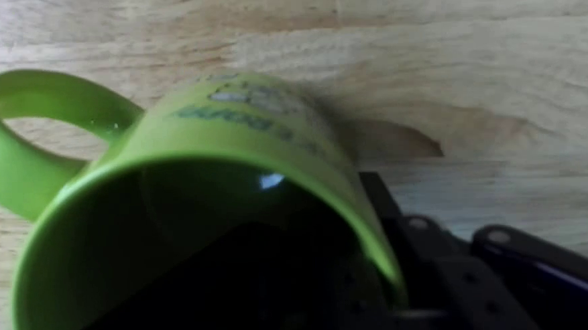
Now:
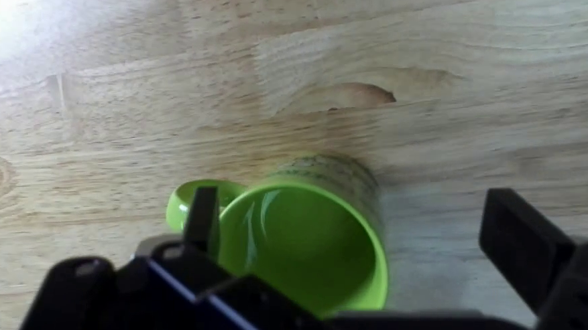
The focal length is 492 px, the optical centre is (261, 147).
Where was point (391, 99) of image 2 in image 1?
[437, 152]
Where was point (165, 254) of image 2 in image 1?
on the gripper
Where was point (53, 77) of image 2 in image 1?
out of view
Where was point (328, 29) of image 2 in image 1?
[352, 33]
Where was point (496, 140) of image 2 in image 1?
[585, 231]
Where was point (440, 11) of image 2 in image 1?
[535, 24]
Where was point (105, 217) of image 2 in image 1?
out of view
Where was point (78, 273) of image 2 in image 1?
on the gripper
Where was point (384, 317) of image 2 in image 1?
on the gripper
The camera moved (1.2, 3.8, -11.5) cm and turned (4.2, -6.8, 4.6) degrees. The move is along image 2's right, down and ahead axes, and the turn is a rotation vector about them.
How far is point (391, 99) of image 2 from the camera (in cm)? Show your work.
Match in image 1: (437, 152)
Lens distortion: small
Corrected for the turn = (437, 152) rotated by (-4.2, 6.8, -4.6) degrees = (508, 172)
Disparity in x = 508 - 391 = 117 px
Pixels from centre = 508 - 261 = 247 px
Depth = (focal length · move right - pixels from centre · move ahead) / disparity = (492 · 1.2 - 247 · (-11.5)) / 117 = (590.4 - (-2840.5)) / 117 = 3430.9 / 117 = 29.3 cm
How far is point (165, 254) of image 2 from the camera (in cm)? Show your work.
Match in image 1: it moves with the camera, so can't triangulate
Depth by eye ≈ 11.4 cm
